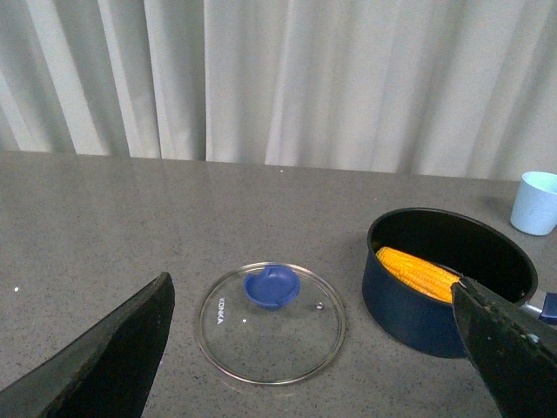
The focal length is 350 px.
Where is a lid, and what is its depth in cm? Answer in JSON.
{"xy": [271, 324], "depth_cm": 38.5}
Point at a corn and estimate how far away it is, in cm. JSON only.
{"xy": [426, 278], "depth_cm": 36.9}
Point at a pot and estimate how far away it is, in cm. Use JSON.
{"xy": [461, 244], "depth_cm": 43.8}
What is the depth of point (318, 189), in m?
0.67
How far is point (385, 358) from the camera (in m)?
0.35
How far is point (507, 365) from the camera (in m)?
0.08
